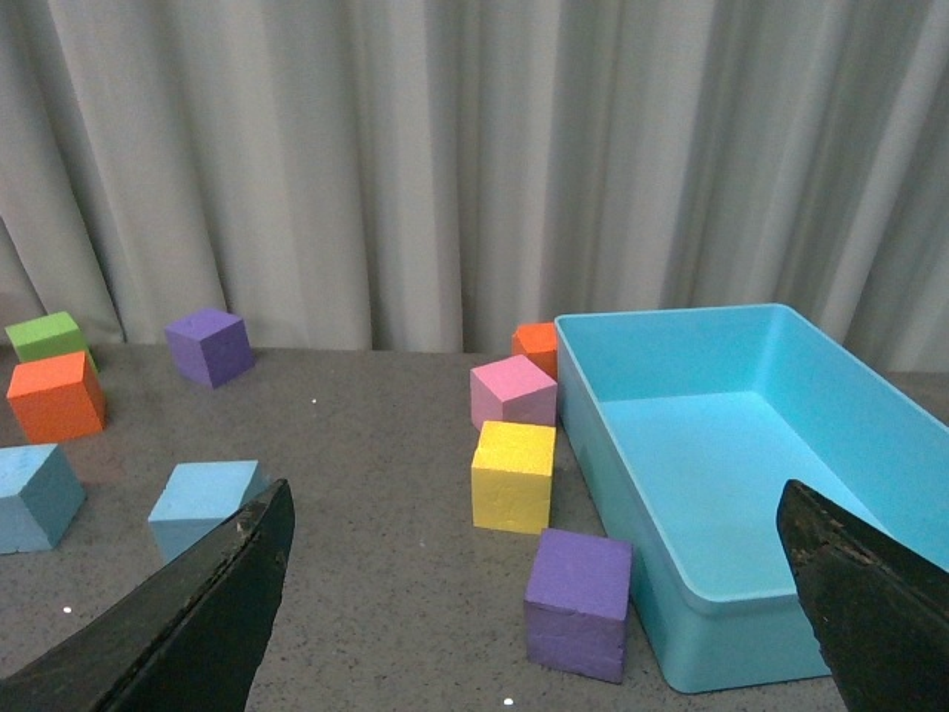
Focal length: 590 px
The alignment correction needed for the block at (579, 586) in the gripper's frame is 0.052 meters right and 0.217 meters down.
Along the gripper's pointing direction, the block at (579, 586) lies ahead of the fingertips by 0.158 meters.
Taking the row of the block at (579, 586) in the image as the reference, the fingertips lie above it.
